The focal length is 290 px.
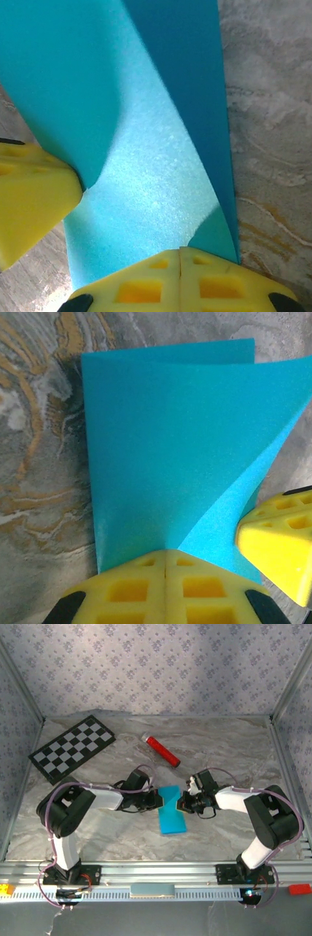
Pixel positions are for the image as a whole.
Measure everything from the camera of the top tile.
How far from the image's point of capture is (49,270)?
0.613 feet

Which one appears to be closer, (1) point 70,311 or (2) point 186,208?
(1) point 70,311

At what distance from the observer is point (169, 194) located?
0.088 metres

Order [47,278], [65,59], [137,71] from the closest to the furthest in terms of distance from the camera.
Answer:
[137,71]
[65,59]
[47,278]

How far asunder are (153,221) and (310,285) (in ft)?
0.165

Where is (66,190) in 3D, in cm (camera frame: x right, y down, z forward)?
(-3.6, 1.4, 11.8)

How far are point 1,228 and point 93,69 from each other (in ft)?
0.208

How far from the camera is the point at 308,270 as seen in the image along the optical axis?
0.212 feet

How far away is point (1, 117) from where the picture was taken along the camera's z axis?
0.171 metres

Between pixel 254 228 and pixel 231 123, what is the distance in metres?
0.028

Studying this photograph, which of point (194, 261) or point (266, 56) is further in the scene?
point (194, 261)

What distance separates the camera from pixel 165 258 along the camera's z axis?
0.083 metres

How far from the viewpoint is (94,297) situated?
64 millimetres

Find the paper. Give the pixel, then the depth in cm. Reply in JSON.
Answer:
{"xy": [141, 162], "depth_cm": 9.2}

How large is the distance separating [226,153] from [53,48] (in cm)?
7.6

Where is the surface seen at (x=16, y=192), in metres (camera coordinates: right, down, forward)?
(-0.049, 0.013, 0.104)

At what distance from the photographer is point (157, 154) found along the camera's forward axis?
86 millimetres

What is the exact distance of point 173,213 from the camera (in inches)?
3.51
